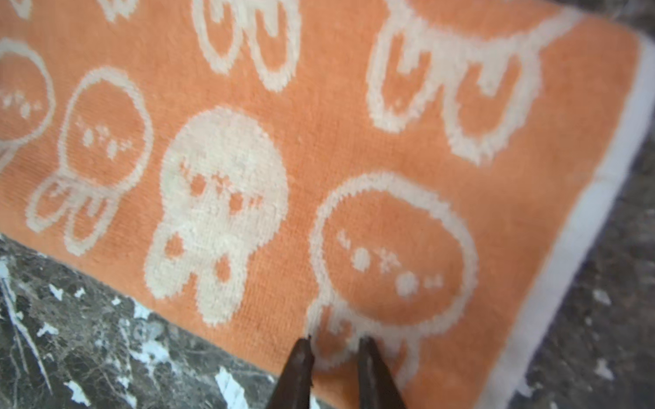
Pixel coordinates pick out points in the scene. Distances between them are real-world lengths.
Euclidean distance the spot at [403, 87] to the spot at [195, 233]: 0.083 m
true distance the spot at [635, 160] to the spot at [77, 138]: 0.189 m
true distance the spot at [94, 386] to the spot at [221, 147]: 0.161 m
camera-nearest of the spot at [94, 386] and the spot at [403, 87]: the spot at [403, 87]
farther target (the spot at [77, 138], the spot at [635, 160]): the spot at [77, 138]
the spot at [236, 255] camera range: 0.102 m
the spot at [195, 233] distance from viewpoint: 0.105 m
